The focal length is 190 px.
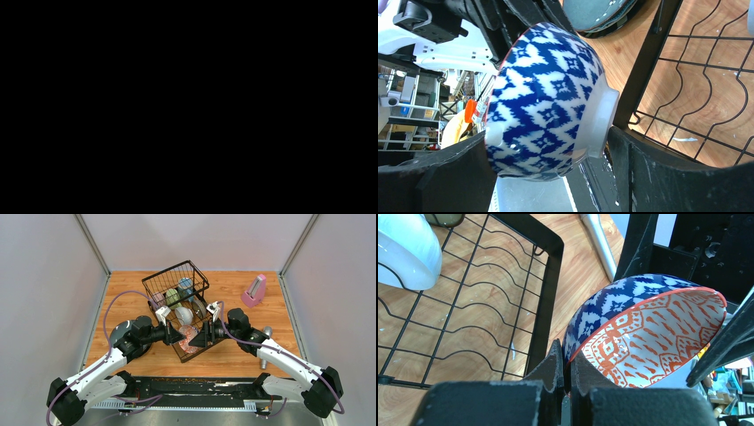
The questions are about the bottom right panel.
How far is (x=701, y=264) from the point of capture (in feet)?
0.544

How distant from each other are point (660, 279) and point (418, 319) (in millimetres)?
283

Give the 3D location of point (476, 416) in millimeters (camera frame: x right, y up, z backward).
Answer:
(-15, -15, -30)

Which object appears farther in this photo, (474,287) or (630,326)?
(474,287)

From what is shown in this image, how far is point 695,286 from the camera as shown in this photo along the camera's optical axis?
0.099 meters

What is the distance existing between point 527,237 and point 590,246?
21.7 cm

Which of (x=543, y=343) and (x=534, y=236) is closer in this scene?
(x=543, y=343)

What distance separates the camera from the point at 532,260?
37.3 centimetres

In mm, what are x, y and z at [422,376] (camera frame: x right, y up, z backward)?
(-182, -67, -234)

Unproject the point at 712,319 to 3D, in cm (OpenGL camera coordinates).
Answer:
(10.0, 0.2, -13.3)

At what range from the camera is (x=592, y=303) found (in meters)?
0.110

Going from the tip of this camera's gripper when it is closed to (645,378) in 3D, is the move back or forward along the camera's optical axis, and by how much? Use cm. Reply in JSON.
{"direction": "forward", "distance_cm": 2.1}

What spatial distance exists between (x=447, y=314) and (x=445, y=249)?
3.96 inches

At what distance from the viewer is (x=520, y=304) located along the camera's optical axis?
335 millimetres

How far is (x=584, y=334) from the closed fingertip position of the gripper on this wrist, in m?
0.052

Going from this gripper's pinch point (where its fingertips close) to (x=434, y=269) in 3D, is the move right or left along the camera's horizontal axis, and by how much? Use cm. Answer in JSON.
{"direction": "left", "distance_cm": 13.5}

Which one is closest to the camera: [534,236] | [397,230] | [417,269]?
[397,230]

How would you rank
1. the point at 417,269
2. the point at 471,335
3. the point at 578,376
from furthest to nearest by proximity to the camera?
the point at 471,335, the point at 417,269, the point at 578,376

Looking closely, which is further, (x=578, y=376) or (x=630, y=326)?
(x=630, y=326)

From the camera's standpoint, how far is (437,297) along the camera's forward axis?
0.264 m

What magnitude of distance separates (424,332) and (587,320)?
0.797ft

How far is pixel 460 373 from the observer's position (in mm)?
260

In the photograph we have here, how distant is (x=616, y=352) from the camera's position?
17.3 centimetres

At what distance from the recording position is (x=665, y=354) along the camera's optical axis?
0.546 feet

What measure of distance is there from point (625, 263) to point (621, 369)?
0.307 ft

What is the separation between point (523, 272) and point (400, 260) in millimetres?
180

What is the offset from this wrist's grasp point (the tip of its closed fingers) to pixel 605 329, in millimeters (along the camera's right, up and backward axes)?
(32, 11, -13)
